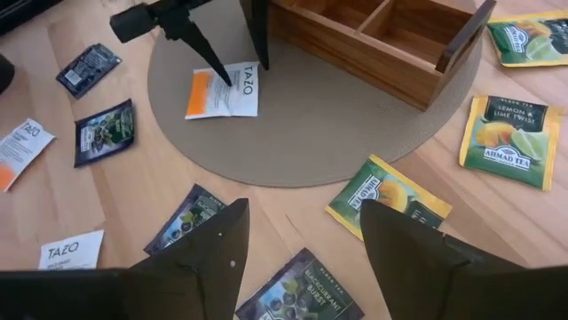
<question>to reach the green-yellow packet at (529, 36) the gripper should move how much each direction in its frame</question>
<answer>22.2 cm to the right, 7.2 cm up and 19.8 cm forward, relative to the hand.</answer>
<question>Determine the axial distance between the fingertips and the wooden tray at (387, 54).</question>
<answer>About 16.3 cm along the axis.</answer>
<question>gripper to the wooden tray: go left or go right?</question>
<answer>From what I can see, right.</answer>
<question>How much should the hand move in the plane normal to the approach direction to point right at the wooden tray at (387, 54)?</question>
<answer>To line the gripper up with the wooden tray at (387, 54) in its own frame, it should move 7.8 cm to the right and 5.5 cm up.</answer>
